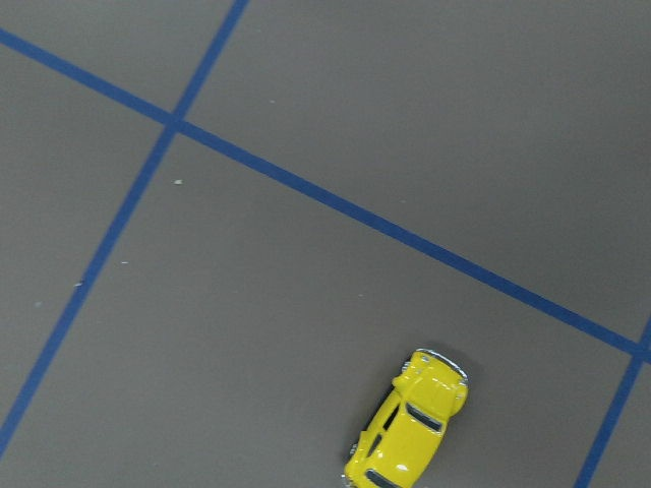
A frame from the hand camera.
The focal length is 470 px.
direct distance the spot at pixel (67, 277)–the spot at pixel (322, 420) (centimeters):
22.2
depth reading for the spot at pixel (386, 52) (centimeters):
37.1
distance the spot at pixel (353, 442) to the spot at pixel (145, 365) (centimeters):
16.7
the spot at pixel (182, 341) z-depth (centimeters):
35.7
the spot at pixel (322, 420) depth from viewpoint (centimeters):
35.8
Euclidean the spot at pixel (386, 52)–the spot at pixel (566, 43) (centimeters):
14.4
